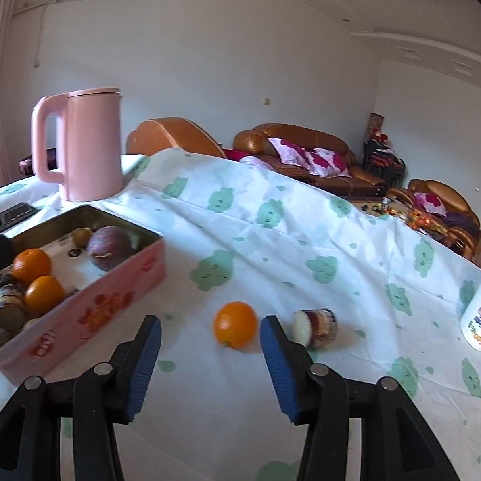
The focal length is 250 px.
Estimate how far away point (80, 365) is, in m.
0.164
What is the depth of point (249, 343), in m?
0.203
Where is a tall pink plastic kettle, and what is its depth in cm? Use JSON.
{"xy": [88, 134], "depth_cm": 36.3}
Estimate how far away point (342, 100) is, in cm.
283.3
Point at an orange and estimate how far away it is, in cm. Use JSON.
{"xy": [236, 321], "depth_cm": 18.9}
